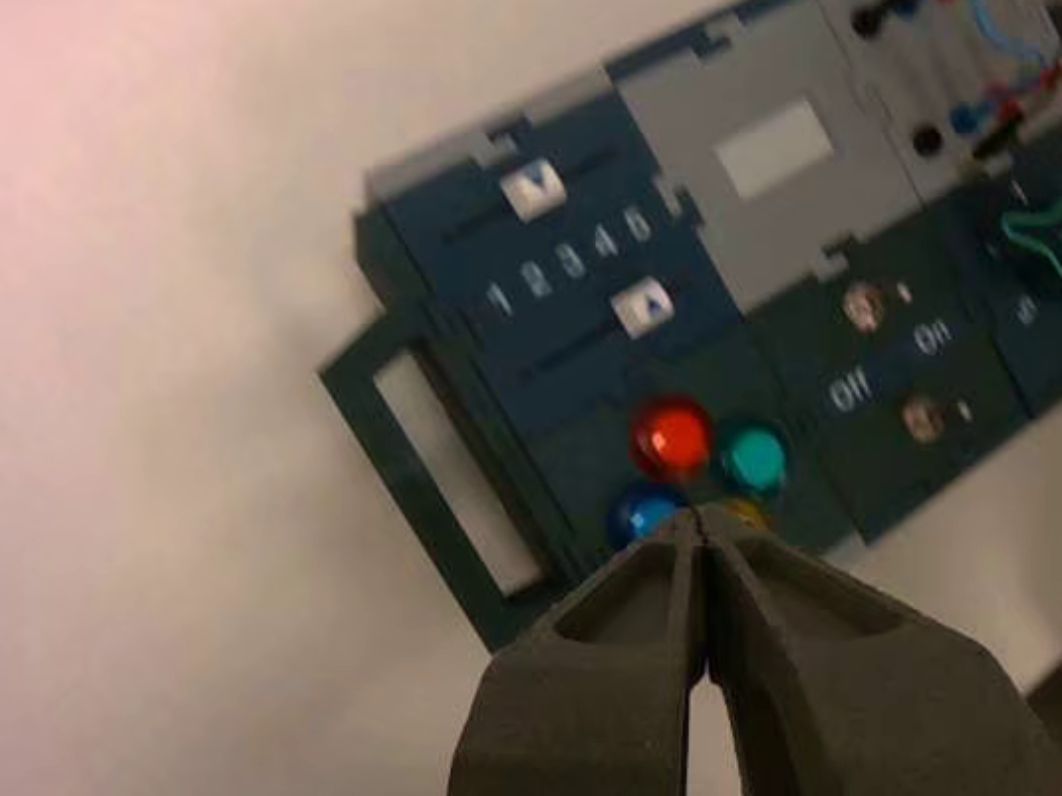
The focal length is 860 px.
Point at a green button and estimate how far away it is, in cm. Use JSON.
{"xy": [751, 457], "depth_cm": 32.5}
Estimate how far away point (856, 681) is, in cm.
7.9
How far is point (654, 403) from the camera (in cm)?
32.2
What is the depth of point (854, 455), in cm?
34.9
